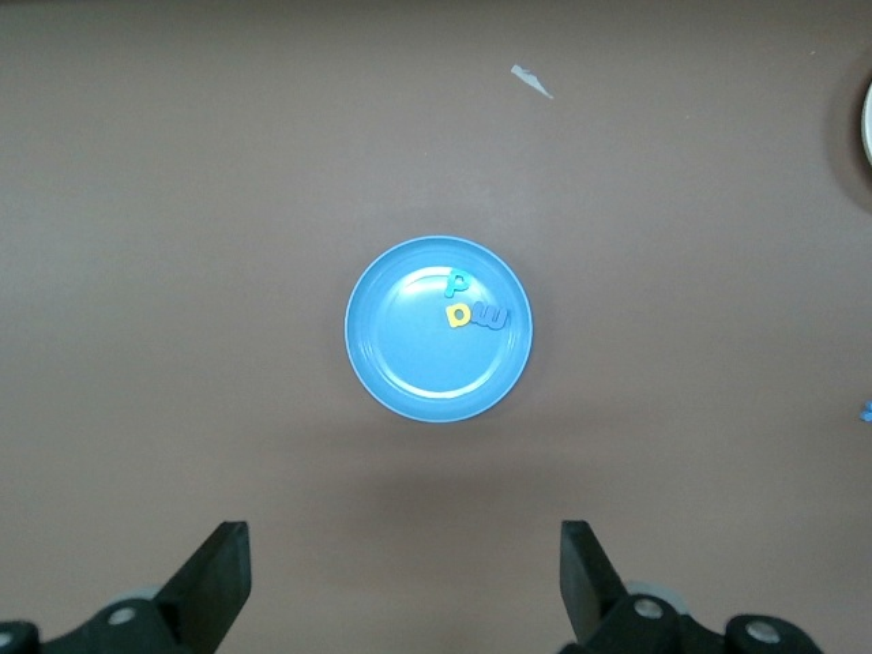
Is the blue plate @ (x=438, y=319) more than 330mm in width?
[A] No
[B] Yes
[A]
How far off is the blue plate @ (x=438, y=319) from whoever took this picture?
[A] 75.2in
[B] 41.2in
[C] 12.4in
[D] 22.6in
[D]
